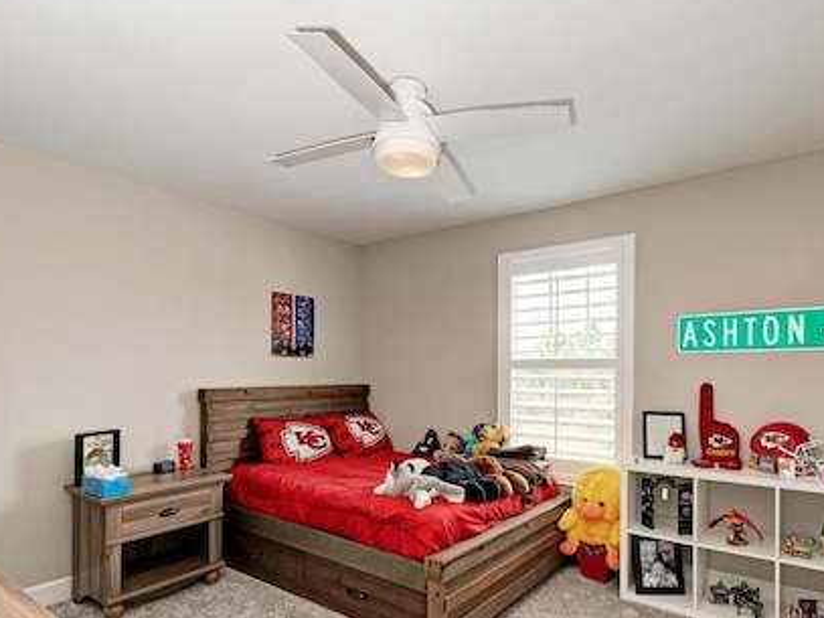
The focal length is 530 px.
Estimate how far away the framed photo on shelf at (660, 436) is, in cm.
322.5
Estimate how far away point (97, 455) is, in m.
3.00
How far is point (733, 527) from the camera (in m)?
2.82
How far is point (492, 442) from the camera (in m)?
3.69
